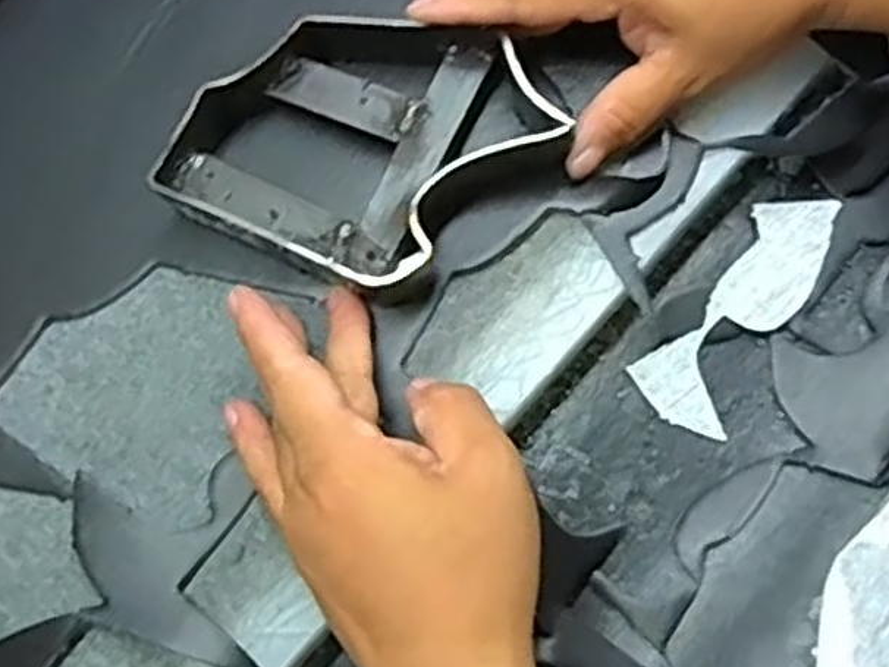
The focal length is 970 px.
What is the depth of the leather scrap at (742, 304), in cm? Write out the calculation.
Opposite edges: (808, 199), (673, 427)
True size: about 11.1 cm
Size in pixels = sqrt((808 - 673)^2 + (427 - 199)^2) = 265 px
Distance = focal length * true size / size in pixels = 970 * 11.1 / 265 = 40.6 cm
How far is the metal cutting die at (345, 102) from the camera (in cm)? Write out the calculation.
Opposite edges: (273, 254), (503, 35)
True size: about 12.2 cm
Size in pixels = sqrt((503 - 273)^2 + (254 - 35)^2) = 318 px
Distance = focal length * true size / size in pixels = 970 * 12.2 / 318 = 37.2 cm
